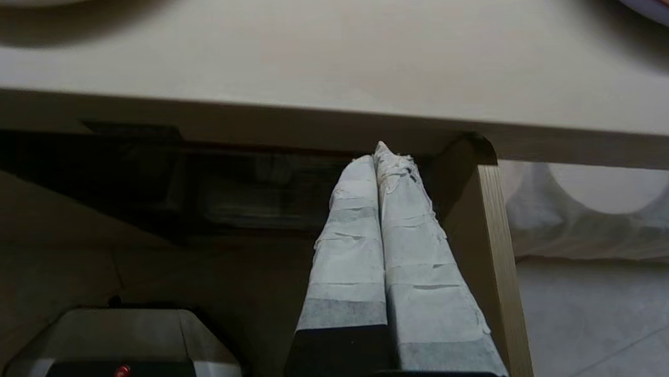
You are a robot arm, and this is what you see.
1. How far back from the lens is the dark open cabinet @ (240, 199), in cm? Roughly is fine.
83cm
2. Which of the surface at (198, 4) or the surface at (73, 277) is the shorter distance from the camera?
the surface at (198, 4)
3. Judging by depth only, is the surface at (661, 72) nearer to the viewer than the surface at (615, 346)? Return a boolean.
true
4. If you stretched a string from the surface at (615, 346) straight to the dark open cabinet @ (240, 199), how long would it be, in cm? Roughly is fine.
124cm
